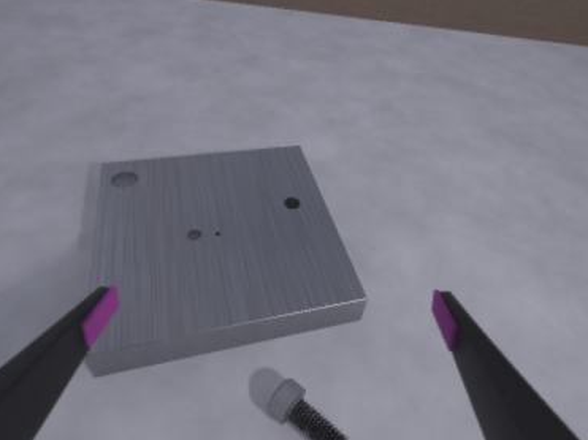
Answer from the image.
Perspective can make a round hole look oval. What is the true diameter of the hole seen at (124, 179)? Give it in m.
0.02 meters
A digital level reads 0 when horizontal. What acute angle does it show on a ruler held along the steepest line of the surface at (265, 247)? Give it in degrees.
0°
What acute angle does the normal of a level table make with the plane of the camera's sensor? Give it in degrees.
46°
